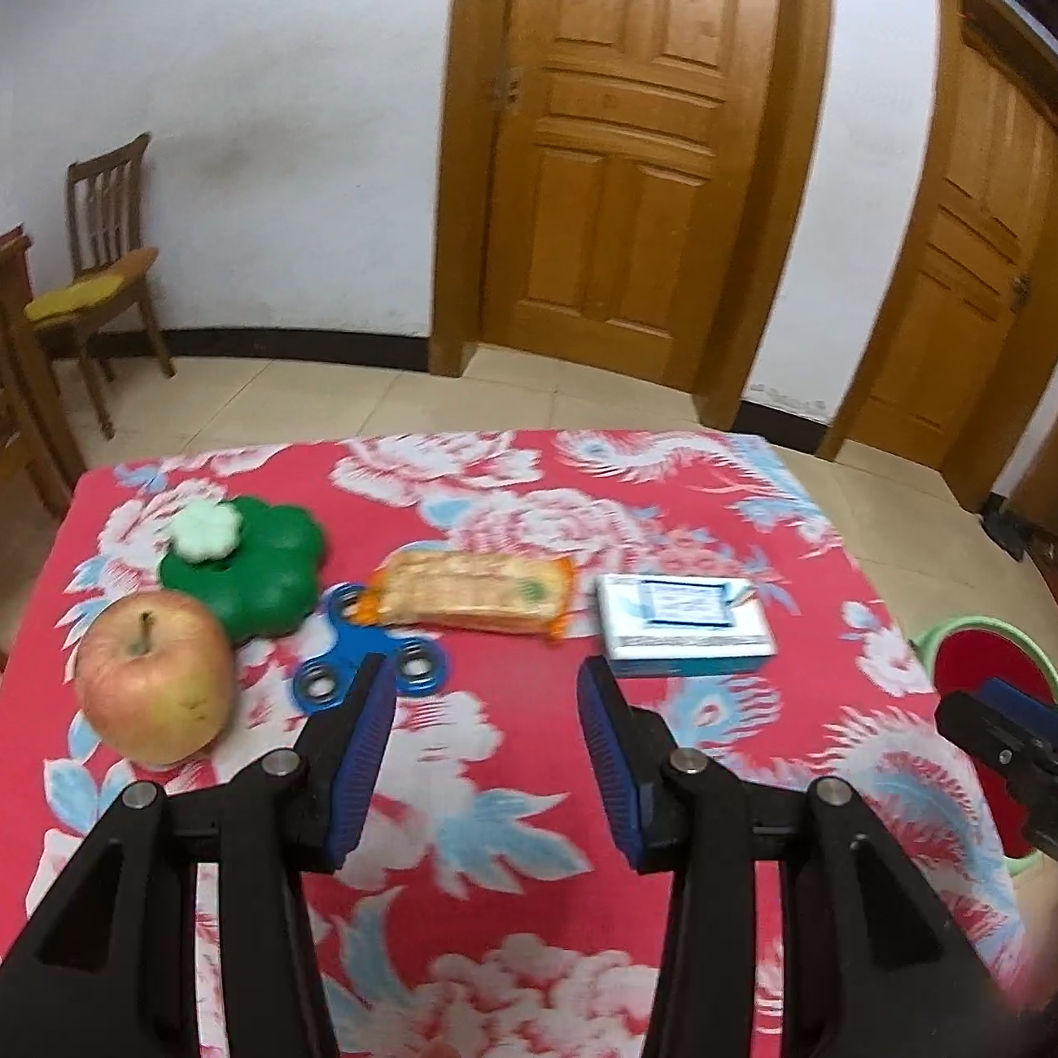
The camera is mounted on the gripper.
Determine the length of the snack packet. Give it in m. Leave out the unit.

0.097

I'm about to grab the snack packet. How wide is it? Give it in m. Leave out the unit.

0.038

Let me check the distance from the snack packet at (455,589) to the apple at (156,662). Give it in m. Leave out the unit.

0.135

How far back from the lens is the snack packet? Give it in m. Leave out the unit.

0.232

